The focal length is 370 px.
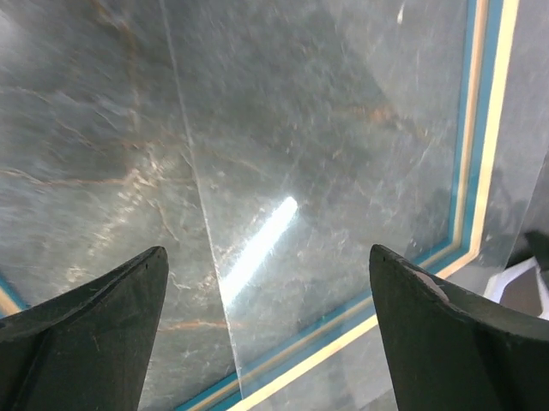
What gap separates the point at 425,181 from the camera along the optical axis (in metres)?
0.289

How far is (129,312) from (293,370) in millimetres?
202

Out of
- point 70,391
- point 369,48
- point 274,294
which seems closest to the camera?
point 70,391

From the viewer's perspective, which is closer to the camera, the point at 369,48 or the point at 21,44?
the point at 21,44

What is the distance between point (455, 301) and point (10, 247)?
0.582 ft

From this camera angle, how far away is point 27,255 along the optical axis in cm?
16.8

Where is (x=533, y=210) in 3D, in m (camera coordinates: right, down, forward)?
(0.283, 0.005, 0.405)

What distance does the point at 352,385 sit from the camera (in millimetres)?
374

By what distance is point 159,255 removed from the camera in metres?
0.136

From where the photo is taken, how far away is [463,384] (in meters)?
0.076

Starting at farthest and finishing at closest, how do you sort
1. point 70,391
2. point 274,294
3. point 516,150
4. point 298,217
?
point 516,150
point 274,294
point 298,217
point 70,391

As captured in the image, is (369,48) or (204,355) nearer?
(369,48)

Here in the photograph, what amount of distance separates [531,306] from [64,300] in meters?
0.613

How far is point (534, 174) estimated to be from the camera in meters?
0.372

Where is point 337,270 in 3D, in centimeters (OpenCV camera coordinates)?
(4.8, 4.9, 28.2)

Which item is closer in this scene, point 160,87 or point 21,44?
point 21,44

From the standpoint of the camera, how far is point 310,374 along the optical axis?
1.073ft

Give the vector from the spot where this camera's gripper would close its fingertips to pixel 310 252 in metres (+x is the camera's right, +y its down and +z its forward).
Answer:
(0.028, 0.013, 0.110)

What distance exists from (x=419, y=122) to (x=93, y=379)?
0.244 metres

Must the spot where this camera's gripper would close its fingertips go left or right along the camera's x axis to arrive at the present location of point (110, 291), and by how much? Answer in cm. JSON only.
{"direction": "left", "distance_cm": 4.0}

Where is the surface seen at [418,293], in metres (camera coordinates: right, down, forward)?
(0.038, 0.023, 0.098)

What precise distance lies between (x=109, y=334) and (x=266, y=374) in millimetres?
207

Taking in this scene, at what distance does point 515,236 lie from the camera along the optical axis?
1.353 ft

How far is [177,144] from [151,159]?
0.047 feet

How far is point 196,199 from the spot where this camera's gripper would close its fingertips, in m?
0.066

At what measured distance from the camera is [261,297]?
10.01 inches

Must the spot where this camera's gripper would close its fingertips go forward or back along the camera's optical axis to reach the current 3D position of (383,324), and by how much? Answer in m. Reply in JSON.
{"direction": "back", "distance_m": 0.021}
